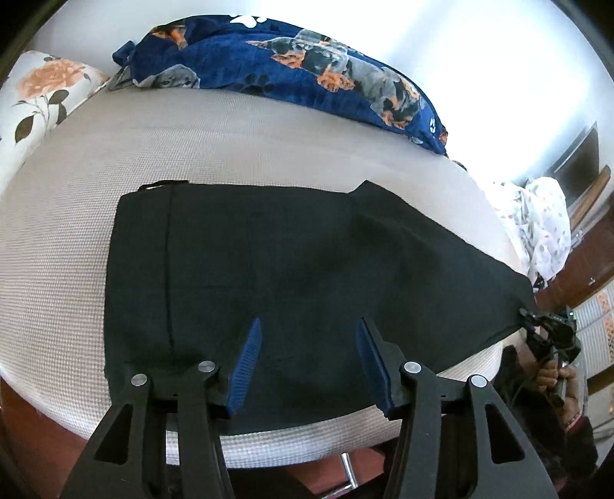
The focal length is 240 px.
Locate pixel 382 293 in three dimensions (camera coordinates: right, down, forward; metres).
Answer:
(0.069, 0.031, 0.211)

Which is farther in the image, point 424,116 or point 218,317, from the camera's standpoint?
point 424,116

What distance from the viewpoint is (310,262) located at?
189 mm

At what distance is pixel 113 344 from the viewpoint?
0.310 feet

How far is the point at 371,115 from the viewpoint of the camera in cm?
45.1

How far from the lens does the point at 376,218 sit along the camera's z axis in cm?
25.5

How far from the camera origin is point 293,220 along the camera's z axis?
196mm

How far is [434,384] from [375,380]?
0.03 m

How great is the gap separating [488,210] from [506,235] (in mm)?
104

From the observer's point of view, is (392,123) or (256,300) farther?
(392,123)

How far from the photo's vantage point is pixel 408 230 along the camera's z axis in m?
0.28

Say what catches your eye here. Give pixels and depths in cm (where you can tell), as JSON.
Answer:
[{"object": "blanket", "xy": [292, 65], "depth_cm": 33.9}, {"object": "pillow", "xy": [42, 96]}, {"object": "pants", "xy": [292, 269], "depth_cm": 17.9}, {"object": "mattress", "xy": [238, 146], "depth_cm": 26.9}]

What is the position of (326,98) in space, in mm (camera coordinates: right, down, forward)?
(39, -328, 401)

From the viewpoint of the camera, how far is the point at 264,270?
0.17 meters

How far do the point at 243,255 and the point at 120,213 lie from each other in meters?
0.10

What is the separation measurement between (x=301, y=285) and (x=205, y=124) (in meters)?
0.27

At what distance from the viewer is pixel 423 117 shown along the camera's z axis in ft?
1.57

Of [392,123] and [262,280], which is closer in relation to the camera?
[262,280]
